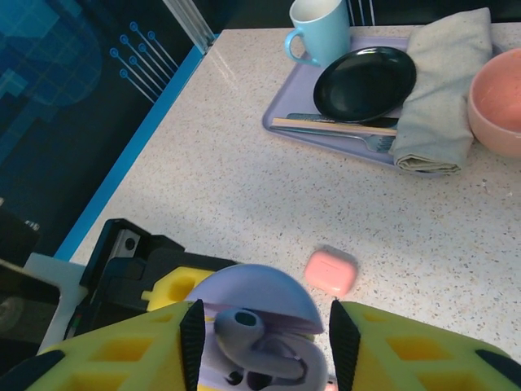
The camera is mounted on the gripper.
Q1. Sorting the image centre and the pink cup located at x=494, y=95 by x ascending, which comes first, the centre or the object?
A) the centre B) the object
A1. A)

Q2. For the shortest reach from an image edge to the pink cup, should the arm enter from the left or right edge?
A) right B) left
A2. A)

